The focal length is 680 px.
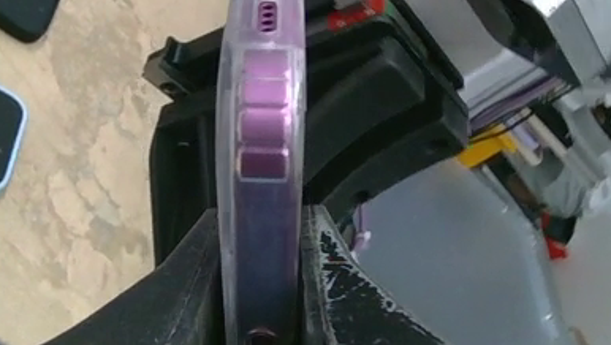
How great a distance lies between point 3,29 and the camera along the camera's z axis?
17.79 inches

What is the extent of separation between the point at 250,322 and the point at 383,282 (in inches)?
22.25

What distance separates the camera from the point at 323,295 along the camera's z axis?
0.309ft

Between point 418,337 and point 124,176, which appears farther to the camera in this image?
point 124,176

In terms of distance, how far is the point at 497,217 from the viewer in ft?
3.211

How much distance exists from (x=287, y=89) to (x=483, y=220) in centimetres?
88.2

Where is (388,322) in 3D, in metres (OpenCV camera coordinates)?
(0.010, 0.018, 0.086)

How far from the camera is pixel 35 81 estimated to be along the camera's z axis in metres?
0.454

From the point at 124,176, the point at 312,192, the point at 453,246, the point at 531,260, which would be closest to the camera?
the point at 312,192

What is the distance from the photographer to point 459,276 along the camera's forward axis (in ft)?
2.579

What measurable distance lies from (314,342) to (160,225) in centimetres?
17.1

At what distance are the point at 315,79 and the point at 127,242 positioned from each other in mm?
281

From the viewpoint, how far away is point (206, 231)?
0.406 feet

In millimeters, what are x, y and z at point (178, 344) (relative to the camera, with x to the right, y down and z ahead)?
(-14, 19, 78)

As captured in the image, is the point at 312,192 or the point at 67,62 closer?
the point at 312,192

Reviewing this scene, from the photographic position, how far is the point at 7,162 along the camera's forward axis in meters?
0.391

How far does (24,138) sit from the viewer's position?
1.394ft

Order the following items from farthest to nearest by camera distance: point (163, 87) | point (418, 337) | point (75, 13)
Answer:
point (75, 13) → point (163, 87) → point (418, 337)

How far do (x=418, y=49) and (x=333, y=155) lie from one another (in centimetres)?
4.3

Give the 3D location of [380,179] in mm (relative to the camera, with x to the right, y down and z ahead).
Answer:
(26, 2, 234)

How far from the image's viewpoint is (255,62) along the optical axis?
8.6cm

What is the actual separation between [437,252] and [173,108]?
0.567 meters

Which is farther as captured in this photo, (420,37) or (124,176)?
(124,176)
